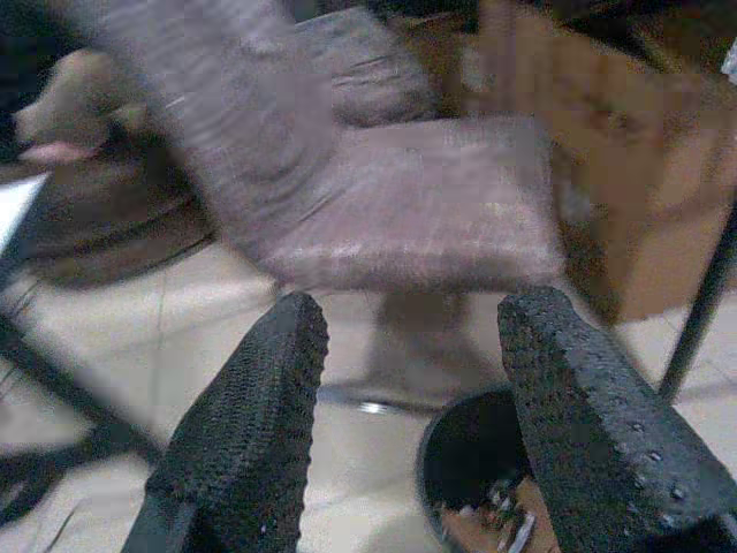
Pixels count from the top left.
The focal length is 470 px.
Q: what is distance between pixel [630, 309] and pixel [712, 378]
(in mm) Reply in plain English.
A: Straight line: 178 mm.
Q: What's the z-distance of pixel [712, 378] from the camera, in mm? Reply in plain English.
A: That's 846 mm.
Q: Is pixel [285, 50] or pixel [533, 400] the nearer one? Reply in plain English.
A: Pixel [533, 400] is in front.
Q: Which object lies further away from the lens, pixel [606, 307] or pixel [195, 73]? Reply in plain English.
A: The farther one is pixel [606, 307].
